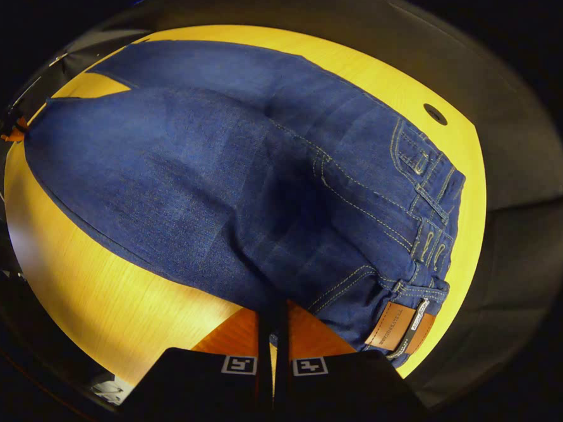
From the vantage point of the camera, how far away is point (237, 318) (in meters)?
0.104

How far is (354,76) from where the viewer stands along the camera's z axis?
23.4 centimetres

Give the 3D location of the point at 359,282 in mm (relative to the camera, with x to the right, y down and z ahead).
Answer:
(61, 61, 139)

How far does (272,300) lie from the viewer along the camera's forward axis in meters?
0.130

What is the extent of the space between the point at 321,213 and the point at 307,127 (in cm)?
9.2

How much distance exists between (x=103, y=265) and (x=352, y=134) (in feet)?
0.895

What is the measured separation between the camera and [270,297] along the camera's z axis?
0.131 m

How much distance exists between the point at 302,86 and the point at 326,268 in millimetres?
214

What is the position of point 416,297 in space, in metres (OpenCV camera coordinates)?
(0.126, 0.087, 0.140)

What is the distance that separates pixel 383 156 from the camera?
0.573ft

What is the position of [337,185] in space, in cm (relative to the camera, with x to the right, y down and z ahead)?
(4.5, -2.4, 15.8)

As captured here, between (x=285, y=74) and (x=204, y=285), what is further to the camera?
(x=285, y=74)

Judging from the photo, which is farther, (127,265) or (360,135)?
(360,135)

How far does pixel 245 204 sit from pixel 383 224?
0.112m

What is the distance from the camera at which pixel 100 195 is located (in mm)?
132

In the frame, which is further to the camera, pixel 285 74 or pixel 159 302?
pixel 285 74

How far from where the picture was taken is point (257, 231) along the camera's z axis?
14.3 centimetres

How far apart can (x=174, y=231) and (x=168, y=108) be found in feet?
0.452

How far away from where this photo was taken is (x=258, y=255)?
0.139 m

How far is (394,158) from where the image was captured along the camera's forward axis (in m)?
0.177

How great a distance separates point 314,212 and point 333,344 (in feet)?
0.338
